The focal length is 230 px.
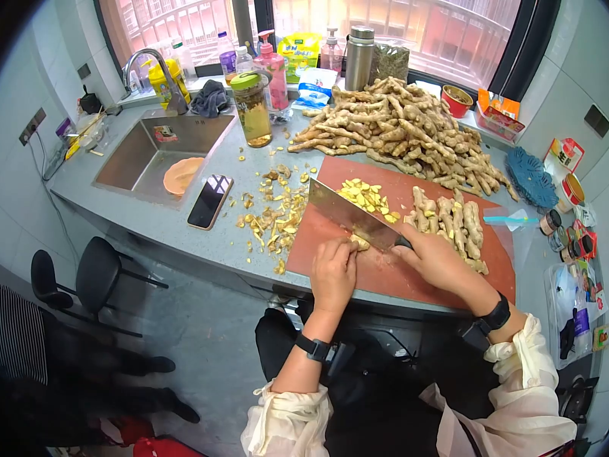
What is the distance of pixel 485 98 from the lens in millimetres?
547

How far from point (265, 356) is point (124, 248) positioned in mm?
1525

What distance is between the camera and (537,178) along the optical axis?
1.661ft

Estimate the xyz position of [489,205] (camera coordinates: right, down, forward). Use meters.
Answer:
(0.485, -0.058, 0.471)

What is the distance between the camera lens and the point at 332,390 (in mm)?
409

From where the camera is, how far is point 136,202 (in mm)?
566

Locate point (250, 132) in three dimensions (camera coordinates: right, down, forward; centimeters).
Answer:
(-14.5, -25.0, 56.2)

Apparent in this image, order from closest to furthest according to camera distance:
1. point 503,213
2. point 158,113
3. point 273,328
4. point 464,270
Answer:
point 464,270 < point 503,213 < point 273,328 < point 158,113

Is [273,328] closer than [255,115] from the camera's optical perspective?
No

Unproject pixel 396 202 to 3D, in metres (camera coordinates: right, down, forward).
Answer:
(0.204, -0.057, 0.488)

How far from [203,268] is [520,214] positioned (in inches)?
58.80

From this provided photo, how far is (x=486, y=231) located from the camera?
1.448 ft

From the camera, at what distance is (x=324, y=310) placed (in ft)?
1.254

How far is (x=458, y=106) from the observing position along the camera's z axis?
0.554m

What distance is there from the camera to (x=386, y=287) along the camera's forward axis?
0.417m

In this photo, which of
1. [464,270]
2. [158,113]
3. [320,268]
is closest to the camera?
[464,270]

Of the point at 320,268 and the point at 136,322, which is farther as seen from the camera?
the point at 136,322

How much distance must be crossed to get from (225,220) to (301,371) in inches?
13.93

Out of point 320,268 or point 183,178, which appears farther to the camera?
point 183,178

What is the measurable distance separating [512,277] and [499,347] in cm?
25.5

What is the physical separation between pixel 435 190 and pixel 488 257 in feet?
0.699

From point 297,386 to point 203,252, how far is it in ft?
1.096

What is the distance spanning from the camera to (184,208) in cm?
53.3
